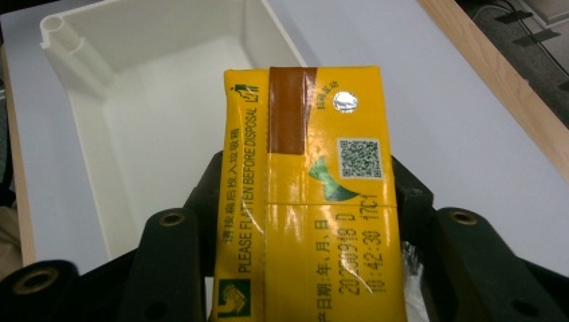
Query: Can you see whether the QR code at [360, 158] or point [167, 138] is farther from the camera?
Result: The more distant is point [167, 138].
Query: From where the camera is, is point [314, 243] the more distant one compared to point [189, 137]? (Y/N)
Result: N
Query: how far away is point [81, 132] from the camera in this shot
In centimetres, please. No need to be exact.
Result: The depth is 27 cm.
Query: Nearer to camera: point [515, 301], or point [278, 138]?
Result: Point [515, 301].
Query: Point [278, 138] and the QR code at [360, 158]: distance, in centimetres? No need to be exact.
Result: About 2 cm.
